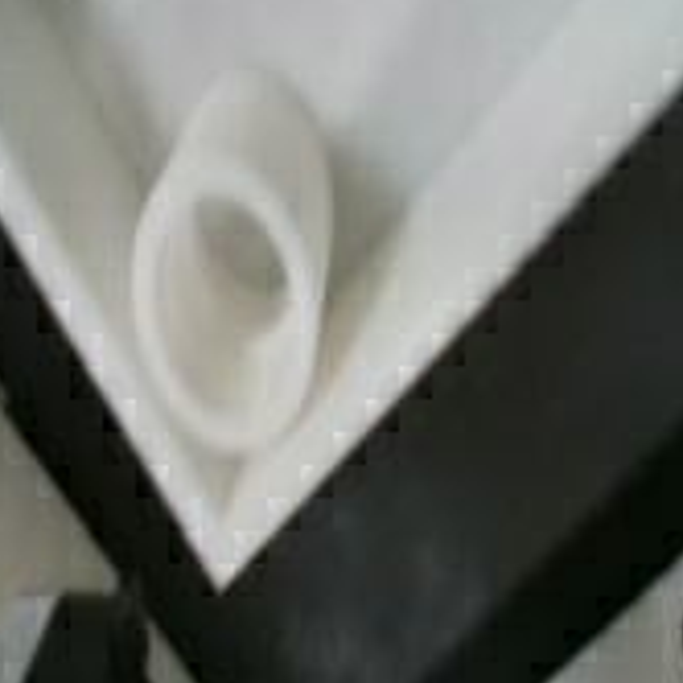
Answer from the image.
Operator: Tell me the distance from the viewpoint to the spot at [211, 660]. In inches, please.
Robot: 7.0
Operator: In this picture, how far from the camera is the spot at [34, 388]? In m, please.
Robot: 0.158
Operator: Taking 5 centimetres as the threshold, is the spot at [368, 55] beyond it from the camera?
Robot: Yes
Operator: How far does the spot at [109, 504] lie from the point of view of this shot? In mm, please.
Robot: 167
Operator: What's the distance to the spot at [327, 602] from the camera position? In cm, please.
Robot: 16.8
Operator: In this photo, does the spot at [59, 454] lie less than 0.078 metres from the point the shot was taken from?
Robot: No
